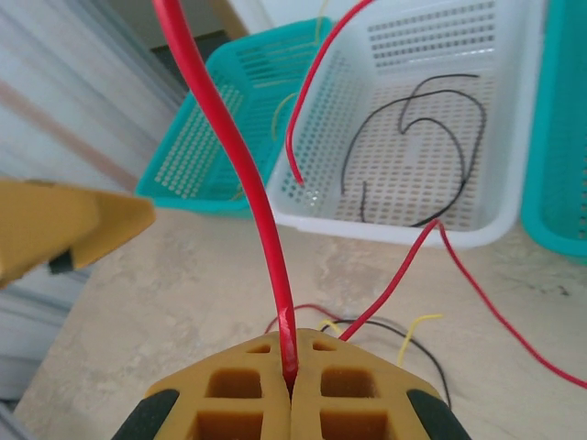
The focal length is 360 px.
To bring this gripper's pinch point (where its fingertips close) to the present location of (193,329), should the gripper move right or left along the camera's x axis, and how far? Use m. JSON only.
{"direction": "left", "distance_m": 0.143}

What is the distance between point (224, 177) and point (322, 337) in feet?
1.913

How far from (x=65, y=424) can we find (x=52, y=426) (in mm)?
30

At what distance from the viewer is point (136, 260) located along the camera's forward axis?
2.168ft

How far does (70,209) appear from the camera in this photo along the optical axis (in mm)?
132

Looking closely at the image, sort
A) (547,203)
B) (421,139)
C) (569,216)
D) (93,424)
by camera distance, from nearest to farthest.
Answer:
(547,203) < (569,216) < (421,139) < (93,424)

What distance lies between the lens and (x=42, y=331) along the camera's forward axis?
70.3cm

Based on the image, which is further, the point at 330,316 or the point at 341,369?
the point at 330,316

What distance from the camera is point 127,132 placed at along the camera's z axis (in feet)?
2.674

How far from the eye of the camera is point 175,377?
69 mm

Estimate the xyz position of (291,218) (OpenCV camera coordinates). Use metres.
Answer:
(0.000, 0.001, 0.399)

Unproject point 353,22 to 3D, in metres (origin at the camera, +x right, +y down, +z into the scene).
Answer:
(0.092, -0.288, 0.530)

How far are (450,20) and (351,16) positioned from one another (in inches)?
5.29

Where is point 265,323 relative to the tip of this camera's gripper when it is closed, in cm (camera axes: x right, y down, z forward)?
(-3.5, 10.4, 38.0)

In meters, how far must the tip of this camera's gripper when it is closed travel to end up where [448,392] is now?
0.320

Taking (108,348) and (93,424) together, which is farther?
(108,348)

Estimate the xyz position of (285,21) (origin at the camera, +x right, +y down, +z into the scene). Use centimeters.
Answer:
(-1.1, -38.2, 69.8)

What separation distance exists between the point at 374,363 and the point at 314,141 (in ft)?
1.447

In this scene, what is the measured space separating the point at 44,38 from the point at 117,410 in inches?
25.87

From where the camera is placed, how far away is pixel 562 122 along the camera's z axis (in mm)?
373

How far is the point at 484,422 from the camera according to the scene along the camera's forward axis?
1.057 ft

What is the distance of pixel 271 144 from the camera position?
2.061 ft

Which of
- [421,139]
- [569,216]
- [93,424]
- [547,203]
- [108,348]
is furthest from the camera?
[108,348]

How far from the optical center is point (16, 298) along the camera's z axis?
0.662m

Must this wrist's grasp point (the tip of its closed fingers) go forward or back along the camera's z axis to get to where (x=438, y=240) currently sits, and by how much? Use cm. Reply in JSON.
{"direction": "forward", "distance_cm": 22.0}

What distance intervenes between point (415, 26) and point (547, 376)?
0.449 meters

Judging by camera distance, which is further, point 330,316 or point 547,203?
point 330,316
